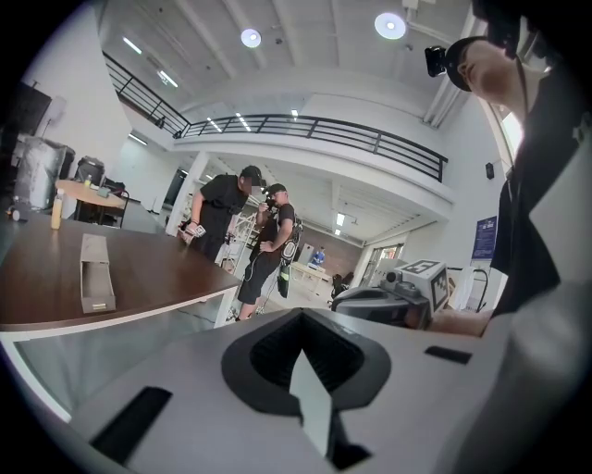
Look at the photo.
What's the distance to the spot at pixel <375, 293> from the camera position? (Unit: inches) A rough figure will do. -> 8 inches.
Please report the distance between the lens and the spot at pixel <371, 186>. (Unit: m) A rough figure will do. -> 1.85 metres.
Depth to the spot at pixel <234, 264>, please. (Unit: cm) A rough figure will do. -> 291 centimetres.
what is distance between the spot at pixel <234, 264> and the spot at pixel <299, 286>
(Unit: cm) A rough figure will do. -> 227 centimetres.
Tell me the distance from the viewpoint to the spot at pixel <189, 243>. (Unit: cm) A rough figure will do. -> 107 centimetres.
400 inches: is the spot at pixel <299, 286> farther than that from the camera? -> No.
